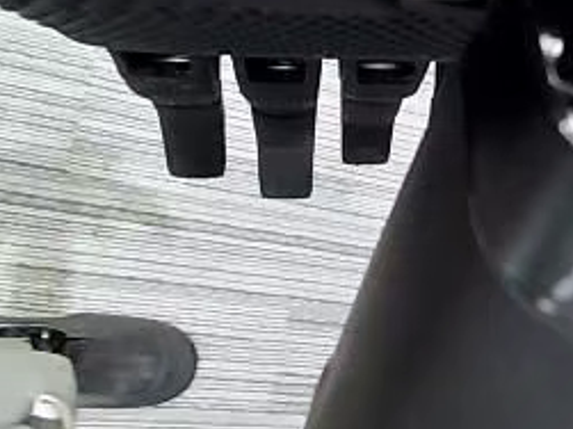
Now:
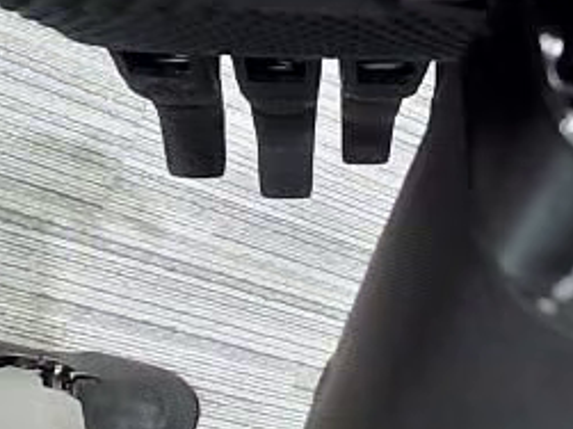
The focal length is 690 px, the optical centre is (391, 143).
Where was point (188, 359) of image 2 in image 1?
[180, 308]
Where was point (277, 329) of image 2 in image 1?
[265, 268]
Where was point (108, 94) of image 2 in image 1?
[52, 57]
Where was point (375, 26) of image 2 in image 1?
on the gripper
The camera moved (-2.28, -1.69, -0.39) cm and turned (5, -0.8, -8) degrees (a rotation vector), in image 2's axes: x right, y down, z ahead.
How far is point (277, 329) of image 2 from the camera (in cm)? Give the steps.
In image 1: (265, 268)
Lens distortion: small
With the camera's turn undone = (265, 268) rotated by (-5, 0.8, 8) degrees = (252, 312)
Disparity in x = 252 − 277 = -25 px
Pixels from centre = 252 − 391 = -139 px
Depth = (focal length × move right − pixels from centre × move ahead) / disparity = (690 × (-2.28) − (-139) × (-0.39)) / (-25) = (-1573.2 − 54.21) / (-25) = -1627.41 / (-25) = 65.1 cm
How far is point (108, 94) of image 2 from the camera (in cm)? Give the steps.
In image 1: (52, 57)
Lens distortion: small
With the camera's turn undone = (52, 57) rotated by (-5, 0.8, 8) degrees = (78, 73)
Disparity in x = 78 − 108 = -30 px
Pixels from centre = 78 − 391 = -313 px
Depth = (focal length × move right − pixels from centre × move ahead) / disparity = (690 × (-2.28) − (-313) × (-0.39)) / (-30) = (-1573.2 − 122.07) / (-30) = -1695.27 / (-30) = 56.5 cm
